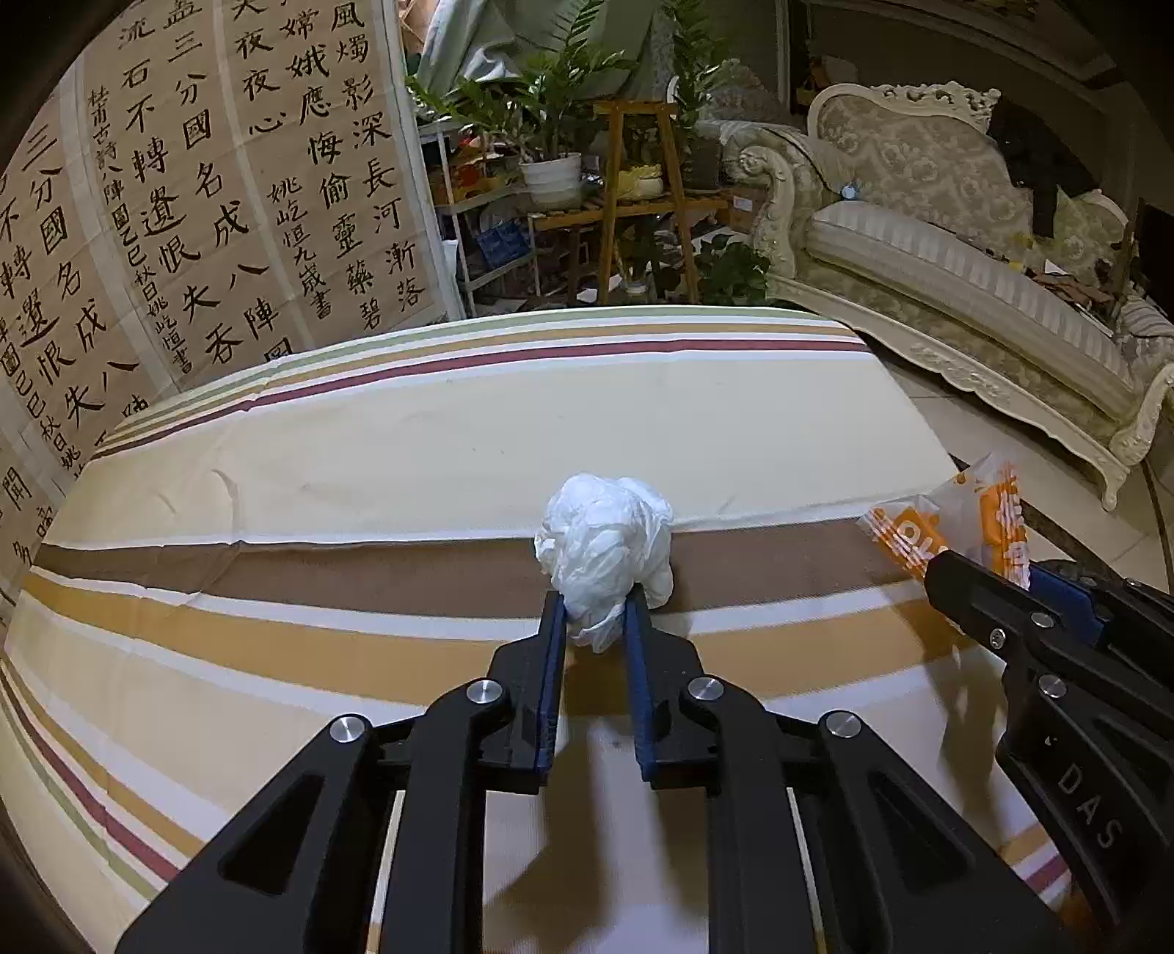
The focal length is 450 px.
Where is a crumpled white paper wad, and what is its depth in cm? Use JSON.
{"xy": [606, 540], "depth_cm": 11.1}
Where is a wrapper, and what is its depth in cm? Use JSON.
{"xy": [947, 522], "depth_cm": 10.8}
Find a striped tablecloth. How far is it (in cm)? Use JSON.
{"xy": [412, 441], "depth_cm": 19.8}
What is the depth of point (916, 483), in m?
0.16
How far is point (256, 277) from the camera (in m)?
0.56
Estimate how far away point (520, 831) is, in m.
0.09
